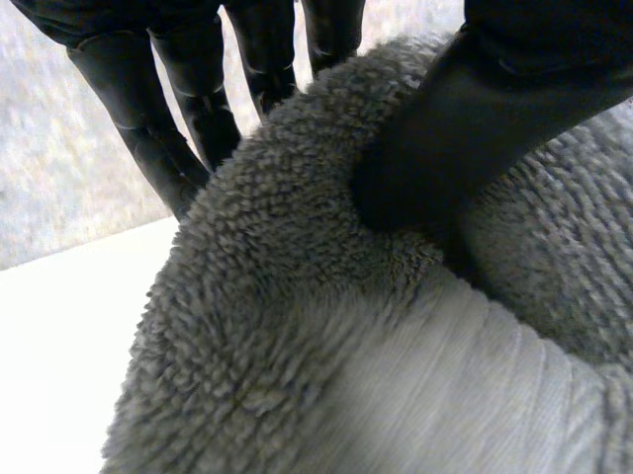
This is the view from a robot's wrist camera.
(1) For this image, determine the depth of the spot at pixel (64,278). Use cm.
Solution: Around 48.7 centimetres.
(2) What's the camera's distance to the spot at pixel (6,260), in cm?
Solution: It's roughly 53.1 centimetres from the lens.
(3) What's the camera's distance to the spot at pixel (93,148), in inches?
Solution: The camera is 22.3 inches from the spot at pixel (93,148).
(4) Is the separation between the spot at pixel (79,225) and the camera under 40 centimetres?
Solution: no
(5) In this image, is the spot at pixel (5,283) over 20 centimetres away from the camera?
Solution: yes
